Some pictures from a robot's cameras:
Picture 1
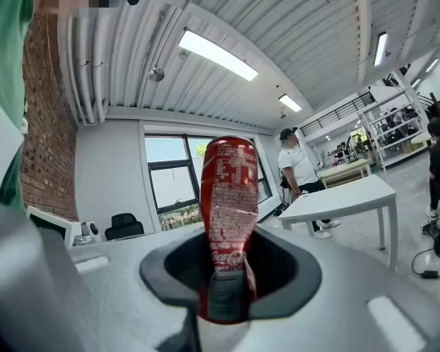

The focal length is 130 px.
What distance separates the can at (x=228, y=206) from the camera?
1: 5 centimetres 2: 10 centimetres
2
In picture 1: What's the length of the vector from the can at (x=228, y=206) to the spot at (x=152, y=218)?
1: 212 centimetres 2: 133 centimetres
1
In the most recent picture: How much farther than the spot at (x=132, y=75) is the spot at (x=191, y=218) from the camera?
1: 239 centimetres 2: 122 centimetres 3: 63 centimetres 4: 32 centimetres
2
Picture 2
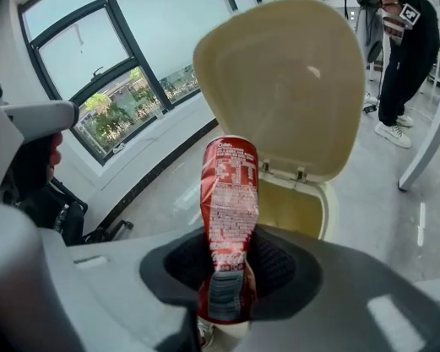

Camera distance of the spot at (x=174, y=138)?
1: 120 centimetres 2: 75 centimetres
1
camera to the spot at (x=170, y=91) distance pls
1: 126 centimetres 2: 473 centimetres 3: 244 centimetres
1
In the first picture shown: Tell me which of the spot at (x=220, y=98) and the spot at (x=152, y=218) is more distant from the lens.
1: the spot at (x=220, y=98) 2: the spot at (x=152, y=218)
1
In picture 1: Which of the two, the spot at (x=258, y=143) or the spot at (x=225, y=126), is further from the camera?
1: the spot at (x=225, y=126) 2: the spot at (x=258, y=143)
2
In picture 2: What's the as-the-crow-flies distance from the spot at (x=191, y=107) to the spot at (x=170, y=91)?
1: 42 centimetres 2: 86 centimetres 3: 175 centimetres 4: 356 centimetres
1
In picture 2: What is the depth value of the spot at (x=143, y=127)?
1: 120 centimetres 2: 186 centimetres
1
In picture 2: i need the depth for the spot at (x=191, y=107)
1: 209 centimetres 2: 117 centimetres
2
